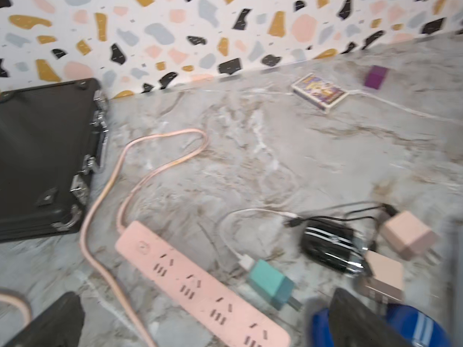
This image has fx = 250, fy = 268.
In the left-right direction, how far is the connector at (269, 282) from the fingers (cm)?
Roughly 7.1cm right for the connector at (269, 282).

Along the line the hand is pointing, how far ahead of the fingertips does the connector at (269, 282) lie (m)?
It's 0.125m.

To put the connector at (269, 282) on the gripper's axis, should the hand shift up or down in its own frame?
The gripper should go down.

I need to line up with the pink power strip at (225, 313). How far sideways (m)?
From here, 0.022m right.

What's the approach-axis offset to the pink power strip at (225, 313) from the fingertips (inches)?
4.2in ahead.

